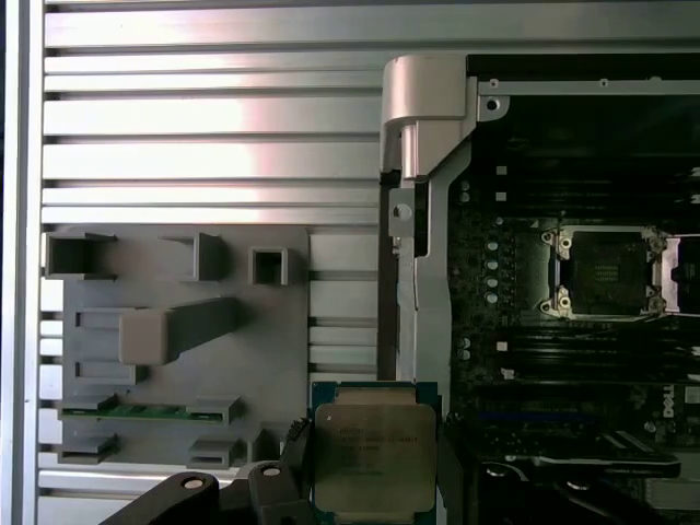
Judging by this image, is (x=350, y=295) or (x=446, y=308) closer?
(x=446, y=308)

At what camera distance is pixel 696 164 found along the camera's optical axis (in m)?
0.328

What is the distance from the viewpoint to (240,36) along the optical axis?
378mm

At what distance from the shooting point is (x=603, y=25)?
1.187 feet

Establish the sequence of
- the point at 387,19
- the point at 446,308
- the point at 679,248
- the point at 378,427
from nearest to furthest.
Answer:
the point at 378,427, the point at 446,308, the point at 679,248, the point at 387,19

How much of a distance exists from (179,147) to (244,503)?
1.135 feet

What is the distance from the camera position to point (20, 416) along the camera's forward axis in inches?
15.36

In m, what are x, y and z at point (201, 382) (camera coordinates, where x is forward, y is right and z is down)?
(0.374, -0.127, 0.098)

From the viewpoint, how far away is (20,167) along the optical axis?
39.1cm

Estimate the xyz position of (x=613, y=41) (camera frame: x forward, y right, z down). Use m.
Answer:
(0.361, 0.223, -0.192)

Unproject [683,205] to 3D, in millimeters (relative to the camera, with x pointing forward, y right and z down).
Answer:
(332, 259, -49)

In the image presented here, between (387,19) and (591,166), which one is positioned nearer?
(591,166)

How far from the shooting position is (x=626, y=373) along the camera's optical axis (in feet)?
1.107

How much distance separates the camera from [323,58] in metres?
0.374

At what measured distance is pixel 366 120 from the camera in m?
0.371

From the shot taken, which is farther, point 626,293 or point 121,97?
point 121,97

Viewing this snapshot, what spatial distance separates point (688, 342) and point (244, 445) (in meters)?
0.368

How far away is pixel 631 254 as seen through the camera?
1.108ft

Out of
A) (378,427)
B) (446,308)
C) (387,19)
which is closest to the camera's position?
(378,427)

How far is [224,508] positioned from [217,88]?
363 mm

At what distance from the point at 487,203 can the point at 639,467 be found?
20.5 cm

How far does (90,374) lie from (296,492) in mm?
346

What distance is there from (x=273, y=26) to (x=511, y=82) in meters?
0.259
